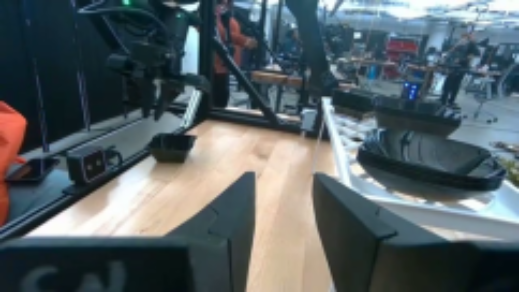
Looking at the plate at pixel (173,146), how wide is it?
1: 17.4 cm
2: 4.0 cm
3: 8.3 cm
3: 8.3 cm
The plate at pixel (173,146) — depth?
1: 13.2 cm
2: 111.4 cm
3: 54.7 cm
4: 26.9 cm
3: 54.7 cm
